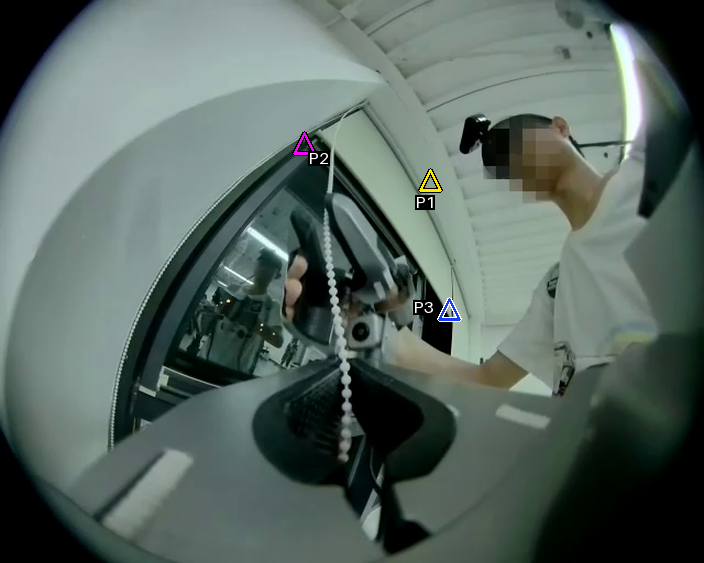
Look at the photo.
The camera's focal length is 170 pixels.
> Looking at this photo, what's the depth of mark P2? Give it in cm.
40 cm, roughly.
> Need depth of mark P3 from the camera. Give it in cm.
Its depth is about 125 cm.
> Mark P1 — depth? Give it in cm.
About 101 cm from the camera.
